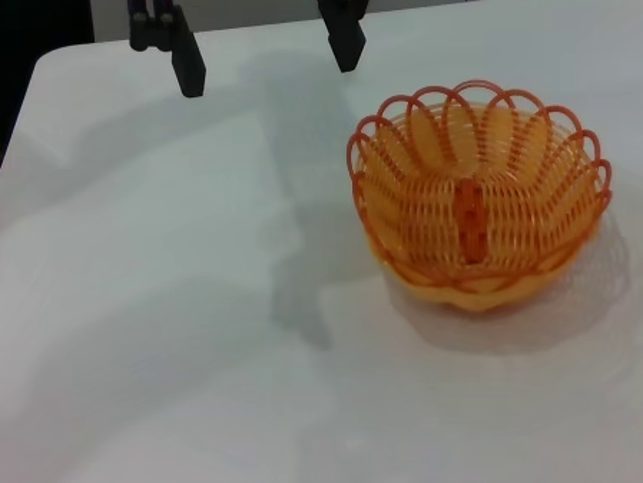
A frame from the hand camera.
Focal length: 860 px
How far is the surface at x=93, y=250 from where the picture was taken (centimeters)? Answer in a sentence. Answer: The range from the camera to the surface at x=93, y=250 is 51.7 centimeters.
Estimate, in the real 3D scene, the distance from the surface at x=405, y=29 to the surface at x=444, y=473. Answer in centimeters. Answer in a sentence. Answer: Measured point to point, the surface at x=405, y=29 and the surface at x=444, y=473 are 47.5 centimeters apart.
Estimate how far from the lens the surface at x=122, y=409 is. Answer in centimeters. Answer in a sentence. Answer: The surface at x=122, y=409 is at a depth of 41.4 centimeters.
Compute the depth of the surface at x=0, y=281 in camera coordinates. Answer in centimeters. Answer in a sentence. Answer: The distance between the lens and the surface at x=0, y=281 is 49.8 centimeters.
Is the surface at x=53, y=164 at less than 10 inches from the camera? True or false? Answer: false
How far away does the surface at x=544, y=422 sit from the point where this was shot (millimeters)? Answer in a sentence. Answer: The distance between the lens and the surface at x=544, y=422 is 395 millimeters.
